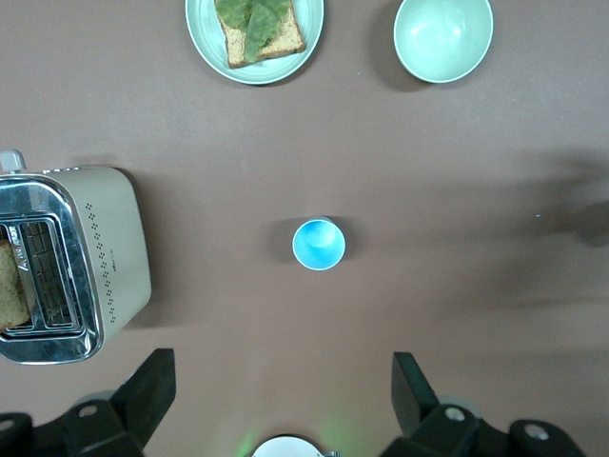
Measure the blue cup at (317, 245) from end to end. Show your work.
Real span ≈ 8.5 cm
Edges: (300, 263), (337, 226)
Span in pixels = √((337 - 300)² + (263 - 226)²) = 52 px
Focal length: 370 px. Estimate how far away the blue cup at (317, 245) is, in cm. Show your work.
Depth = focal length · real span / span in pixels = 370 · 8.5 / 52 = 60.5 cm
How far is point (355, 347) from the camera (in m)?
0.674
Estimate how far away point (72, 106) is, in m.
0.580
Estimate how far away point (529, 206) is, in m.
0.609
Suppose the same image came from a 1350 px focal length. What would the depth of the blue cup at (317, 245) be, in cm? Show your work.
Depth = focal length · real span / span in pixels = 1350 · 8.5 / 52 = 220.7 cm
